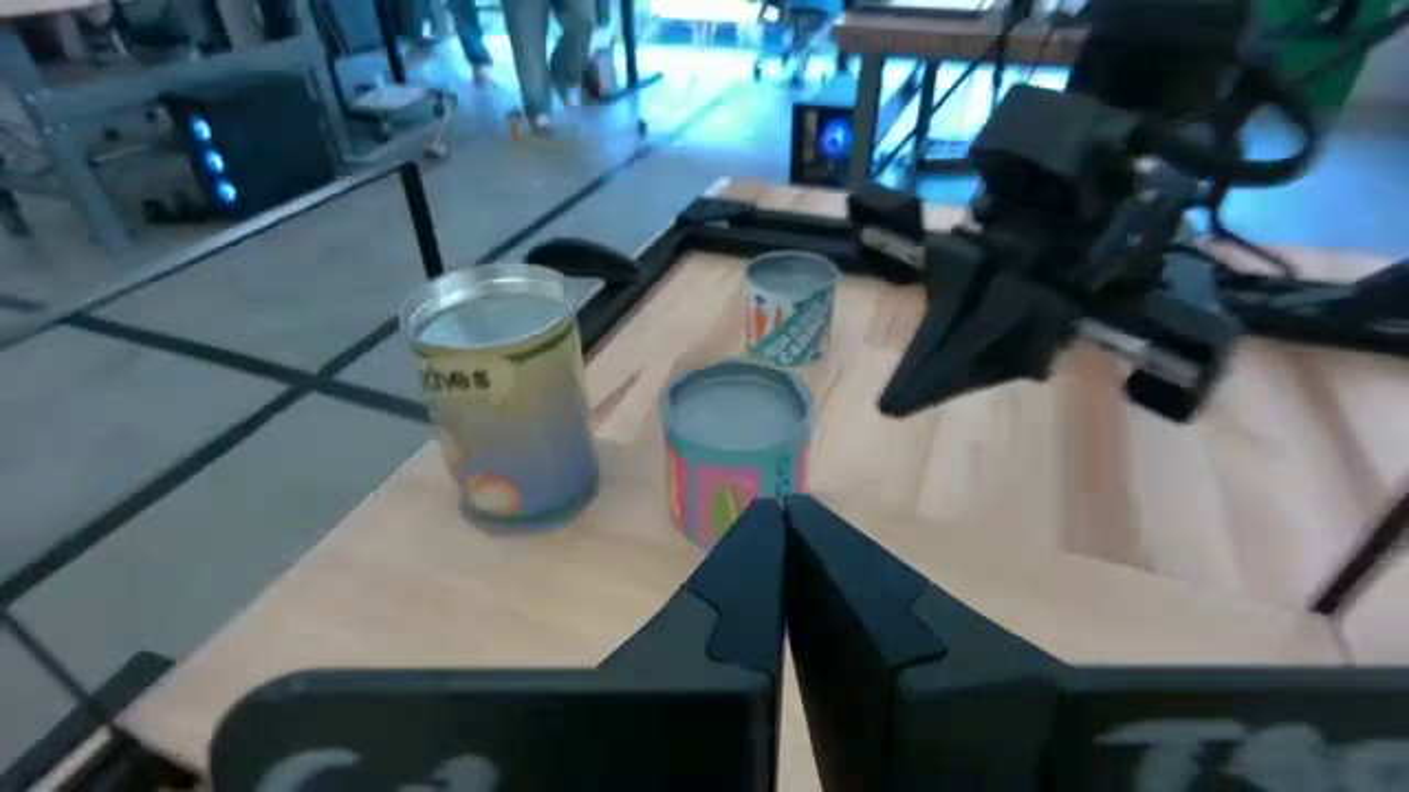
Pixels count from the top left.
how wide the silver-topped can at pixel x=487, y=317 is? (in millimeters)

59 millimeters

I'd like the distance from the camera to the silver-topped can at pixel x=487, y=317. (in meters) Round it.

0.27 meters

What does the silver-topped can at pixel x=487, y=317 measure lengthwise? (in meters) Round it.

0.11 meters

